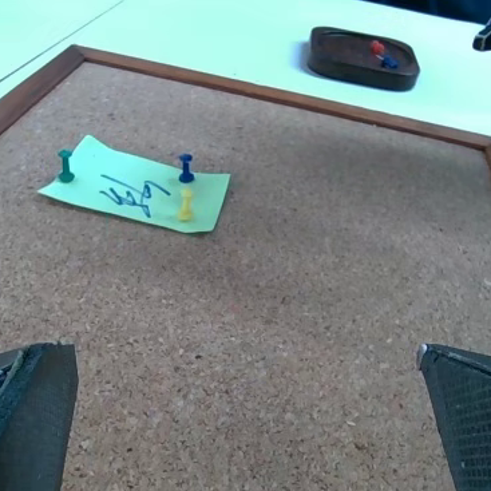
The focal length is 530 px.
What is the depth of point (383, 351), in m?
0.194
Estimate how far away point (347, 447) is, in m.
0.162
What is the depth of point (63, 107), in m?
0.301
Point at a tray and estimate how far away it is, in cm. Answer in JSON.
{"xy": [364, 59], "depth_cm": 42.1}
